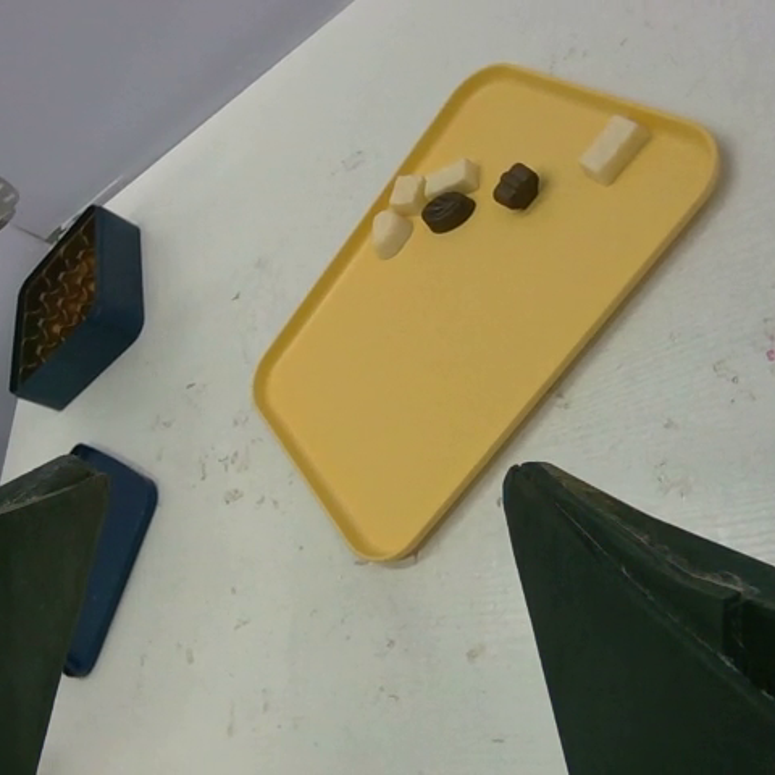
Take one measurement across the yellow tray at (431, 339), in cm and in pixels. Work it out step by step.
Real size ≈ 30.8 cm
Edges: (309, 482), (618, 98)
Apparent size = √((618 - 309)² + (482 - 98)²) = 493 px
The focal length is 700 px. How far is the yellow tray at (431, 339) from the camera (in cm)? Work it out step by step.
Depth = focal length · real size / apparent size = 700 · 30.8 / 493 = 43.7 cm
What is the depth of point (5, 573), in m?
0.105
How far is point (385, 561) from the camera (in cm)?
41.8
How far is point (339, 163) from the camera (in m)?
0.601
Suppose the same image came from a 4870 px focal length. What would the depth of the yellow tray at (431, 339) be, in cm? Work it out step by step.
Depth = focal length · real size / apparent size = 4870 · 30.8 / 493 = 304.3 cm
